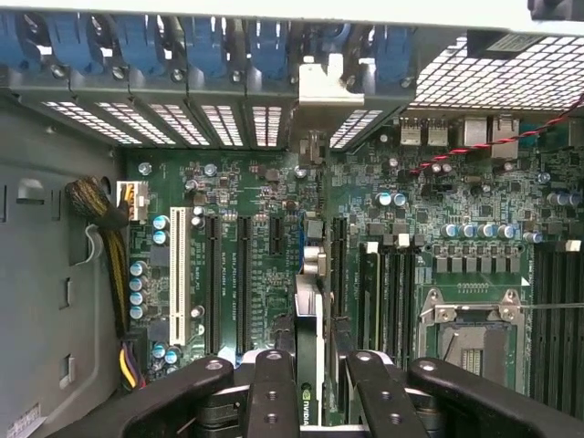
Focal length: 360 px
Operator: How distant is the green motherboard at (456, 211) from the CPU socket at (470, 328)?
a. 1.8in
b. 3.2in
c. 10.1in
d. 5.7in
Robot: b. 3.2in
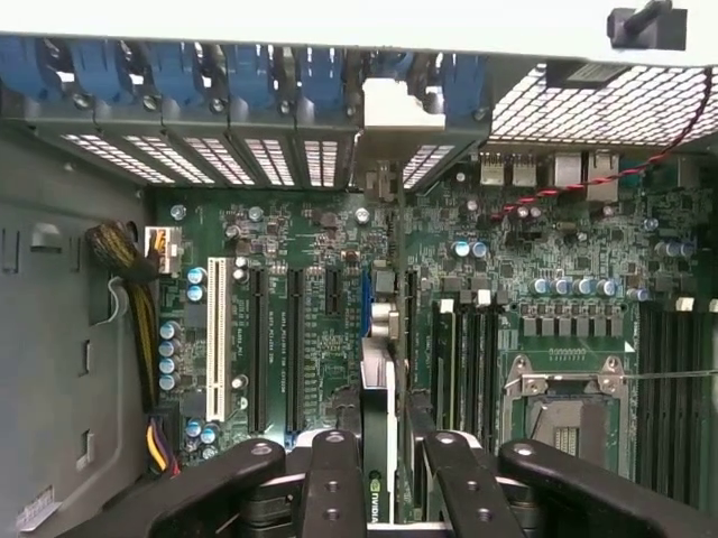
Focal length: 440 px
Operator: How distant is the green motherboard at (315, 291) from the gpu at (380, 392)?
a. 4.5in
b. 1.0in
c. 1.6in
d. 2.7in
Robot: a. 4.5in
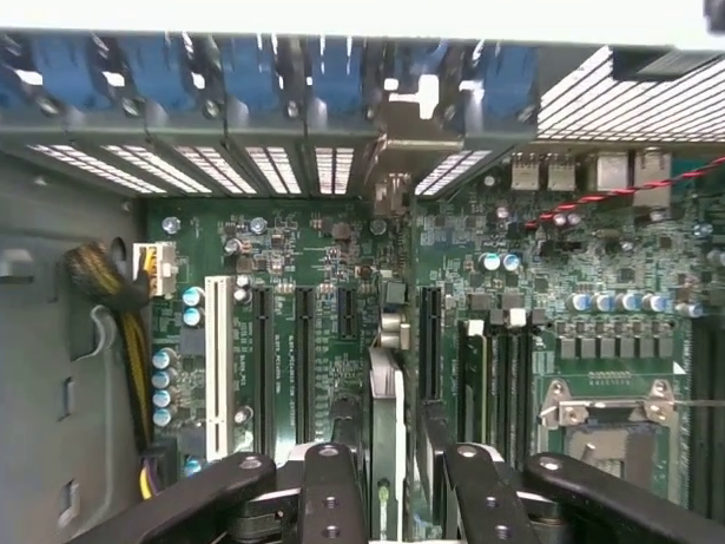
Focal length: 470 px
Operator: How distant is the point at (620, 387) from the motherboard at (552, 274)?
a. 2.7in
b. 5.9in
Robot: a. 2.7in
